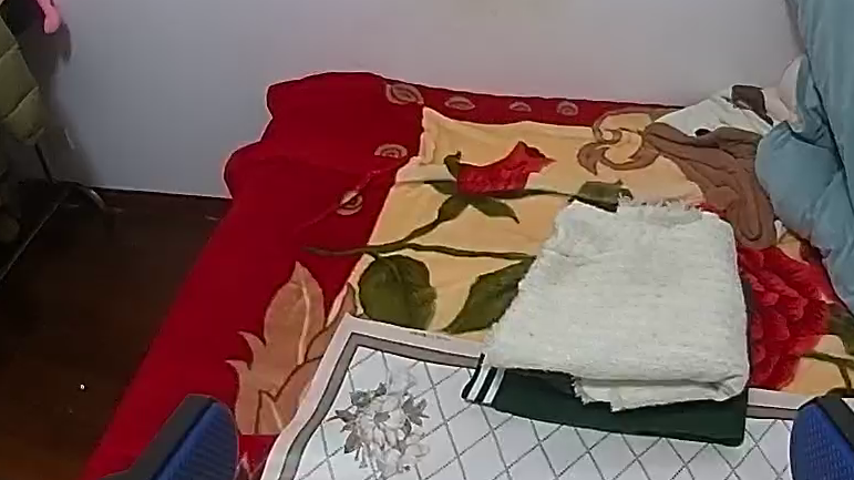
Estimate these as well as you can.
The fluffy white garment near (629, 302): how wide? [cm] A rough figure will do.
Approx. 28 centimeters
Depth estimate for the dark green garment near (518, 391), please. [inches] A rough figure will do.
Approx. 34 inches
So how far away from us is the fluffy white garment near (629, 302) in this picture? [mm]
Approx. 782 millimeters
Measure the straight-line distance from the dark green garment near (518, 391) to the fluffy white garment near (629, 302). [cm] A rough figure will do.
Approx. 19 centimeters
